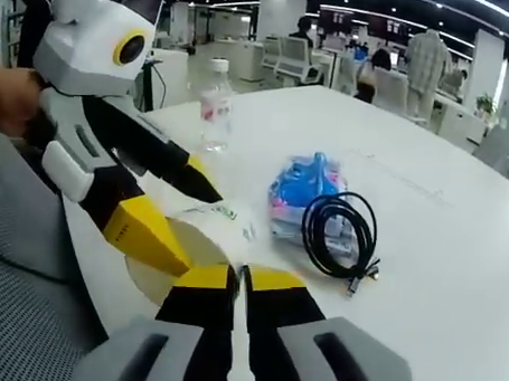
| the bottle seen at (216, 93) width estimate | 56 mm |
| lens-to-bottle seen at (216, 93) distance | 411 mm |
